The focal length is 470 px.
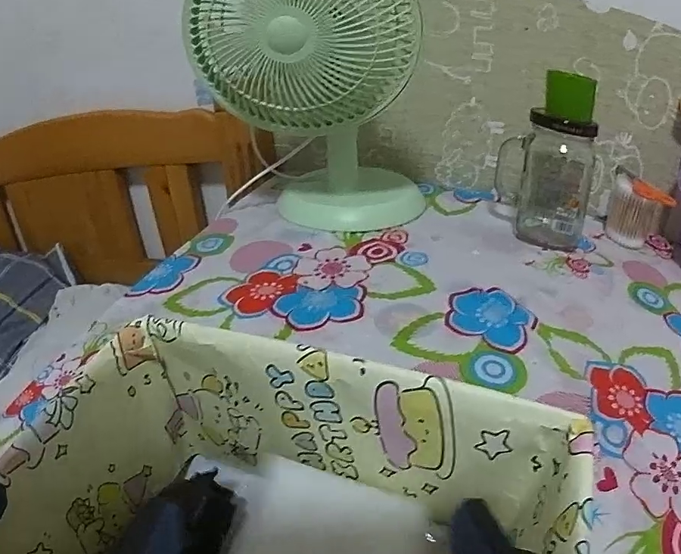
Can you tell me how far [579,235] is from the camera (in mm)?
456

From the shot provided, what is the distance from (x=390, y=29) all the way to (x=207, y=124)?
370 millimetres

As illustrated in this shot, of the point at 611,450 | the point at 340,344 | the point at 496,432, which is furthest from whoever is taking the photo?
the point at 340,344

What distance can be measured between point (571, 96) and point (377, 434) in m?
0.395

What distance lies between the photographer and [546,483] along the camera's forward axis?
0.474 feet

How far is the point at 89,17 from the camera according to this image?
24.79 inches

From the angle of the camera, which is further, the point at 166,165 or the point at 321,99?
the point at 166,165

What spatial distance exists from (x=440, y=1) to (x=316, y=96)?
0.856 ft

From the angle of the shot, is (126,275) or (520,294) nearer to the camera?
(520,294)

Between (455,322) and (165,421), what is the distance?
9.05 inches

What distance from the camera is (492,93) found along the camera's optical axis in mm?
541

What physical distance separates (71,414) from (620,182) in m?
0.568

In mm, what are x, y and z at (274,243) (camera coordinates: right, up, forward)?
(-67, 36, 479)

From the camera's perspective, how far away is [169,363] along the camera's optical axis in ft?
0.663

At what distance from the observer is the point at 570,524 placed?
110mm

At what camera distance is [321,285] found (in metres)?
0.405

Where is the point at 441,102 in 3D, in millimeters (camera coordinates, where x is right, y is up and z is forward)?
(130, 233, 572)

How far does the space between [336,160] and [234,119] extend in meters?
0.194

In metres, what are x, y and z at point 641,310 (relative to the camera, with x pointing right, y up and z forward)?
(0.281, -0.015, 0.372)

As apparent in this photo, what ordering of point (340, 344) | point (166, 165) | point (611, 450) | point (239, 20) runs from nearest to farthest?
point (611, 450), point (340, 344), point (239, 20), point (166, 165)

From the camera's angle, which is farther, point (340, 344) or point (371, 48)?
point (371, 48)

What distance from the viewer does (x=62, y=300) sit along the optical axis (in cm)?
62.9

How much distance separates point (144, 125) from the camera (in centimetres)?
67.8
